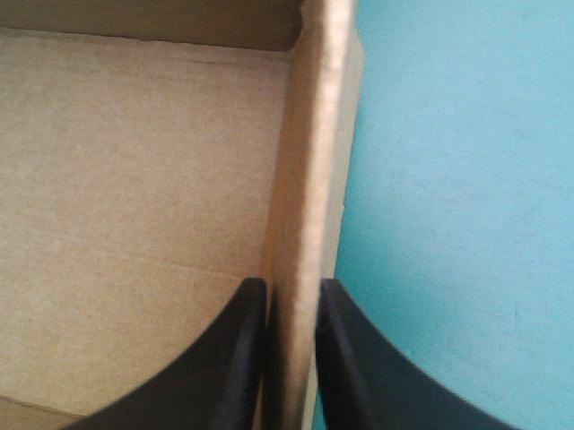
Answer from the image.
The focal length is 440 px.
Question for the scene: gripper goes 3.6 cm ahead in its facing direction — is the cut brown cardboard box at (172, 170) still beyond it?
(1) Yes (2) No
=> 1
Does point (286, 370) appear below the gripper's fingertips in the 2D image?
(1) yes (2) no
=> 1
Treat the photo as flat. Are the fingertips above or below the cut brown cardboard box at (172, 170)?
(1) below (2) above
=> 1
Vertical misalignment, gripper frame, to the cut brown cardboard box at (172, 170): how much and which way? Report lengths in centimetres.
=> 1.2 cm up
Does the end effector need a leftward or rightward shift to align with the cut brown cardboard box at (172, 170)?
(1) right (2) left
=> 2
